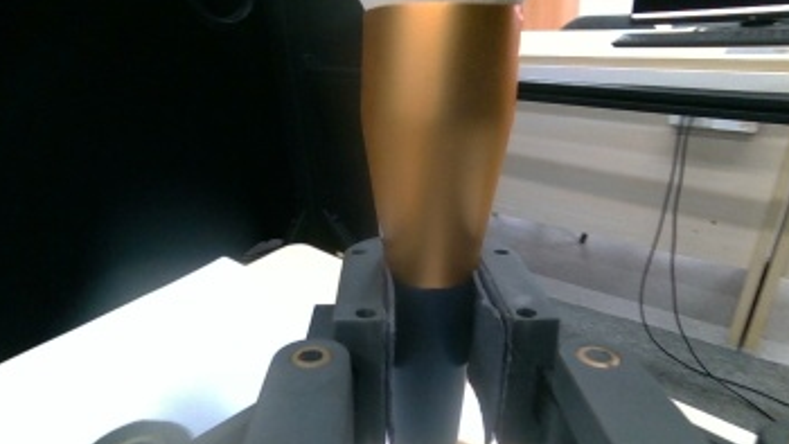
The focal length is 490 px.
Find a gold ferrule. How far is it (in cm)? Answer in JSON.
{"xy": [440, 46], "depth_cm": 6.8}
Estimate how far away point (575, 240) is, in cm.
184.2
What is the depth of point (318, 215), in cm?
151.3
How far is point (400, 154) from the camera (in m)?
0.077
